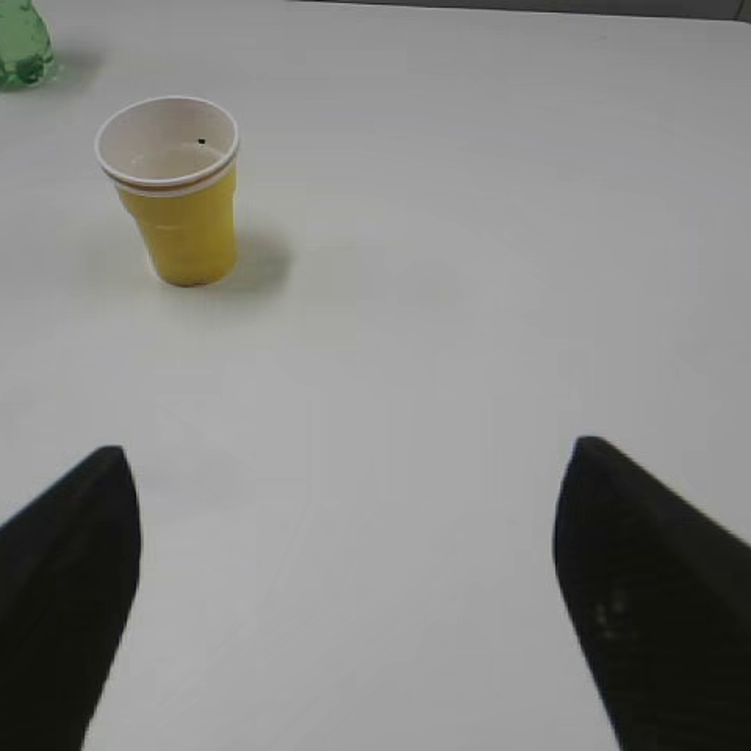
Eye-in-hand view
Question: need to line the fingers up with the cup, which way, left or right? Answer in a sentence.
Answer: The answer is left.

